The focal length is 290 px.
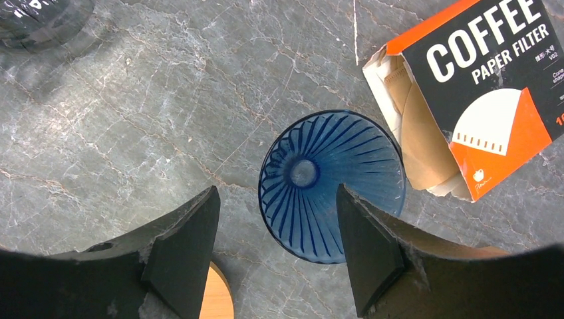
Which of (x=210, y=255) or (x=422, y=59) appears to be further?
(x=422, y=59)

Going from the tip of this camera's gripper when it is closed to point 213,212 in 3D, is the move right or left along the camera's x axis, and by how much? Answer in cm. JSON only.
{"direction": "left", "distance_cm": 3.0}

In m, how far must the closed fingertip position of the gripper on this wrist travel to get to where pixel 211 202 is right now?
0.036

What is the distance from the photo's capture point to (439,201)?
0.939 ft

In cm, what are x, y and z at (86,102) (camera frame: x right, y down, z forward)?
(-14.5, -4.3, 21.2)

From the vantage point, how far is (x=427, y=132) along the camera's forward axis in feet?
0.803

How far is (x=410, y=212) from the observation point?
0.919 ft

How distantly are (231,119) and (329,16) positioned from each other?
0.400 ft

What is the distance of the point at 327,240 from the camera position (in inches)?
7.62

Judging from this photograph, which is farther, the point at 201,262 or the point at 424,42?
the point at 424,42

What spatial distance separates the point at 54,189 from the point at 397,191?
247 mm

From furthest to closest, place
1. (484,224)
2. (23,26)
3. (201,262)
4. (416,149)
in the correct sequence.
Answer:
(484,224) > (416,149) > (23,26) > (201,262)

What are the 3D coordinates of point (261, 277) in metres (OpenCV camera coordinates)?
(-0.017, 0.104, 0.254)

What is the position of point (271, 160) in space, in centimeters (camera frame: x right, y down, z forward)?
(-0.5, 0.0, 17.6)

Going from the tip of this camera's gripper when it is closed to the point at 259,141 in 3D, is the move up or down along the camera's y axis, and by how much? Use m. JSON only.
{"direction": "up", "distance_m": 0.032}

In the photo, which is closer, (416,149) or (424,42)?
(424,42)

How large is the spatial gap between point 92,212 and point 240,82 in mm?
154

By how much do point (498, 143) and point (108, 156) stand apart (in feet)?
0.995

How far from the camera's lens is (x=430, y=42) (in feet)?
0.664

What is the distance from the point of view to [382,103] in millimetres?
260

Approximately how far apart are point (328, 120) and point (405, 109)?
0.107 m

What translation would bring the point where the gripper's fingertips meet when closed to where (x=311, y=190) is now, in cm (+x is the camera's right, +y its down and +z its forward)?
(2.8, 0.9, 9.6)

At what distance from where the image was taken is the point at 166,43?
0.220 metres

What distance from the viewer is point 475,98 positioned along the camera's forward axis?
215mm

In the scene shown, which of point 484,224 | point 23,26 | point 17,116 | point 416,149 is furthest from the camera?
point 484,224

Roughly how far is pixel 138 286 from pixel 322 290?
0.234m

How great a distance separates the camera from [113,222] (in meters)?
0.224
